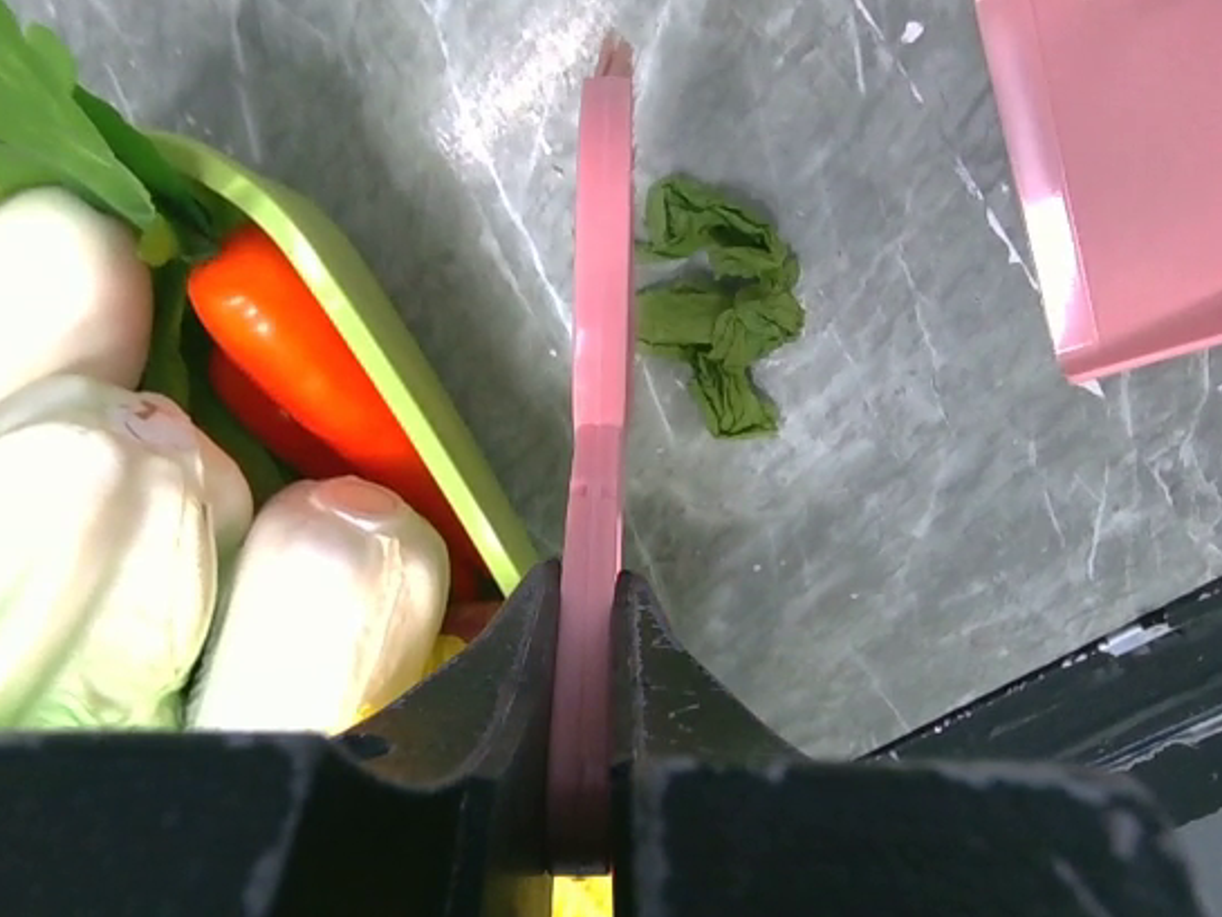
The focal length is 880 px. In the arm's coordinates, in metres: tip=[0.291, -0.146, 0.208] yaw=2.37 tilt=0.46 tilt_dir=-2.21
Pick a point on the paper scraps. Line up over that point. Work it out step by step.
Paper scraps: at (714, 308)
Spot straight below the gripper: (651, 324)
Gap right in the picture ≈ 0.021 m
Gap up in the picture ≈ 0.007 m
Picture right, in the arm's axes = (cos(yaw), sin(yaw)) = (cos(2.37), sin(2.37)) = (-0.717, 0.697)
Picture up, in the arm's axes = (-sin(yaw), cos(yaw)) = (-0.697, -0.717)
Move = gap right * picture right + gap up * picture up = 0.021 * (-0.717, 0.697) + 0.007 * (-0.697, -0.717) = (-0.020, 0.010) m
Target = tip + move = (0.291, -0.146) + (-0.020, 0.010) = (0.271, -0.136) m
Distance to move = sqrt((-0.020)^2 + 0.010^2) = 0.022 m
Lined up already (within 0.02 m)? 0.022 >= 0.02, so no
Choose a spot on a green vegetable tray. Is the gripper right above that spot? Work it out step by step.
Green vegetable tray: at (397, 366)
Spot straight below the gripper: (651, 324)
Gap right in the picture ≈ -0.076 m
Gap up in the picture ≈ -0.003 m
Picture right, in the arm's axes = (cos(yaw), sin(yaw)) = (cos(2.37), sin(2.37)) = (-0.717, 0.697)
Picture up, in the arm's axes = (-sin(yaw), cos(yaw)) = (-0.697, -0.717)
Move = gap right * picture right + gap up * picture up = -0.076 * (-0.717, 0.697) + (-0.003) * (-0.697, -0.717) = (0.057, -0.051) m
Target = tip + move = (0.291, -0.146) + (0.057, -0.051) = (0.348, -0.197) m
Distance to move = sqrt(0.057^2 + (-0.051)^2) = 0.076 m
Lined up (within 0.02 m)? 0.076 >= 0.02, so no
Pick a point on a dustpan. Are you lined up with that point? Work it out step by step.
Dustpan: at (1171, 140)
Spot straight below the gripper: (651, 324)
Gap right in the picture ≈ 0.170 m
Gap up in the picture ≈ 0.063 m
Picture right, in the arm's axes = (cos(yaw), sin(yaw)) = (cos(2.37), sin(2.37)) = (-0.717, 0.697)
Picture up, in the arm's axes = (-sin(yaw), cos(yaw)) = (-0.697, -0.717)
Move = gap right * picture right + gap up * picture up = 0.170 * (-0.717, 0.697) + 0.063 * (-0.697, -0.717) = (-0.166, 0.073) m
Target = tip + move = (0.291, -0.146) + (-0.166, 0.073) = (0.125, -0.073) m
Distance to move = sqrt((-0.166)^2 + 0.073^2) = 0.181 m
Lined up (within 0.02 m)? 0.181 >= 0.02, so no
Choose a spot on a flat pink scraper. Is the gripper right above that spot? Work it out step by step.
Flat pink scraper: at (593, 344)
Spot straight below the gripper: (651, 324)
Gap right in the picture ≈ -0.003 m
Gap up in the picture ≈ 0.036 m (measured parallel to the ground, though from here the point appears below the landing spot)
Picture right, in the arm's axes = (cos(yaw), sin(yaw)) = (cos(2.37), sin(2.37)) = (-0.717, 0.697)
Picture up, in the arm's axes = (-sin(yaw), cos(yaw)) = (-0.697, -0.717)
Move = gap right * picture right + gap up * picture up = -0.003 * (-0.717, 0.697) + 0.036 * (-0.697, -0.717) = (-0.023, -0.028) m
Target = tip + move = (0.291, -0.146) + (-0.023, -0.028) = (0.268, -0.174) m
Distance to move = sqrt((-0.023)^2 + (-0.028)^2) = 0.036 m
Lined up (within 0.02 m)? 0.036 >= 0.02, so no
